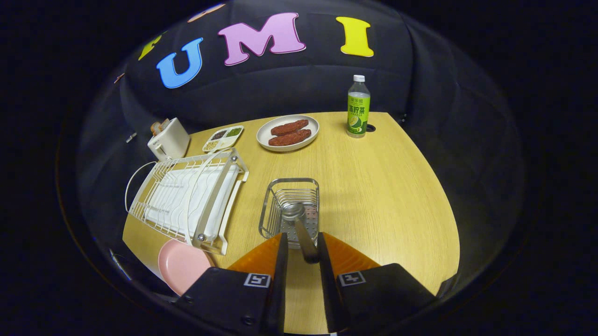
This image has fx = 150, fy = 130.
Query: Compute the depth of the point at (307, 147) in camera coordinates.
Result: roughly 41.3 centimetres
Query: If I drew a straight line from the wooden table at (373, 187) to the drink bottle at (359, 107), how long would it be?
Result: roughly 23.6 centimetres
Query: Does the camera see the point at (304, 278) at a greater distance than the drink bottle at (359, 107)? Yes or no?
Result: no
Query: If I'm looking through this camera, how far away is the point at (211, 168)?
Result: roughly 38.5 centimetres
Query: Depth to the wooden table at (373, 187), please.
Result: roughly 29.1 centimetres
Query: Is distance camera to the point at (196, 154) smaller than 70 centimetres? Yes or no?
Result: yes
